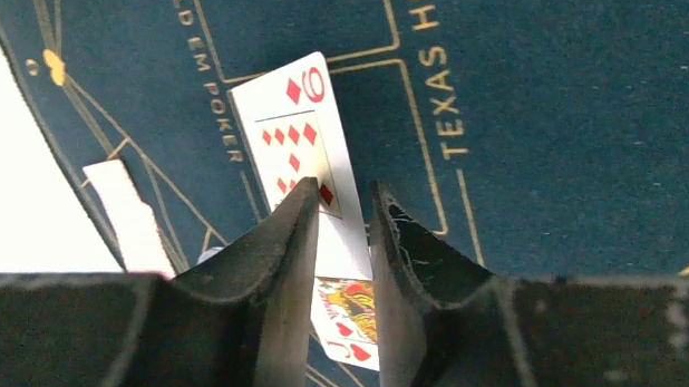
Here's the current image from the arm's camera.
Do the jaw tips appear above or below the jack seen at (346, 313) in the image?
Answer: The jaw tips appear above the jack seen at (346, 313) in the image.
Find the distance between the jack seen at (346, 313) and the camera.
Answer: I'd say 208 millimetres.
